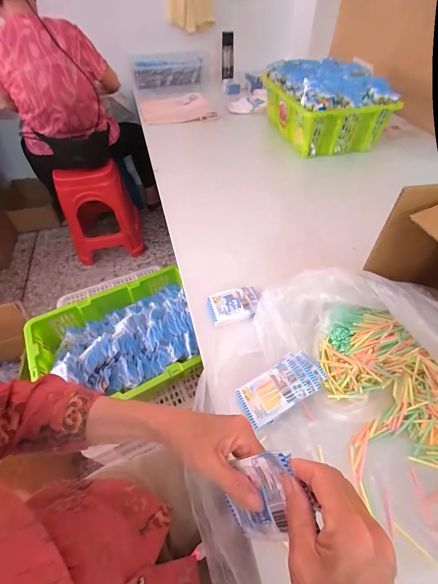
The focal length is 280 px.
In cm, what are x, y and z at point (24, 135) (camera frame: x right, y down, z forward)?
(-79.1, -63.7, 113.9)

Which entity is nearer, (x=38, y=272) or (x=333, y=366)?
(x=333, y=366)

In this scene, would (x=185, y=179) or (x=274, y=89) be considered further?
(x=185, y=179)

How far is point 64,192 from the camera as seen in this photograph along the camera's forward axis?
124.9 cm

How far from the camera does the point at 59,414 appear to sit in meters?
0.31

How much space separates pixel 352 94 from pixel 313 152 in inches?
8.11

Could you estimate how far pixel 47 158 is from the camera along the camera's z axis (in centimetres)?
128.1

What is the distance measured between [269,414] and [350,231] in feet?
4.19

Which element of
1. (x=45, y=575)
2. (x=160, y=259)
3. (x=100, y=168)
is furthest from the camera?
(x=160, y=259)

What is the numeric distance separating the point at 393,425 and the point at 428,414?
5.4 cm

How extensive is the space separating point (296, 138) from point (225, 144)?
405mm

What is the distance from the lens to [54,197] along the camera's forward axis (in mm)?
1724

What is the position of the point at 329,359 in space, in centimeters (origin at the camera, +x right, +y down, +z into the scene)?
(18.9, 11.5, 48.2)

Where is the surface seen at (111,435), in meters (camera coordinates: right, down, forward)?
(-0.118, 0.157, 0.310)

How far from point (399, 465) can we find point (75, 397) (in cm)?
44.7

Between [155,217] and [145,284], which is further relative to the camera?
[155,217]

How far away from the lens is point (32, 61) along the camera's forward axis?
0.93 metres

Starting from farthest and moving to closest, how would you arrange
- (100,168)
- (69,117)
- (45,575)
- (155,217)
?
(155,217), (100,168), (69,117), (45,575)

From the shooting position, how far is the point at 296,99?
0.97 metres

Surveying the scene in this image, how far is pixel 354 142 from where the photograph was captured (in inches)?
40.87

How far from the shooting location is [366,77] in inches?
38.24

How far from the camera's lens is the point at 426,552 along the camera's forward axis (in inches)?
13.25

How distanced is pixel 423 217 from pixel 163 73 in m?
1.58
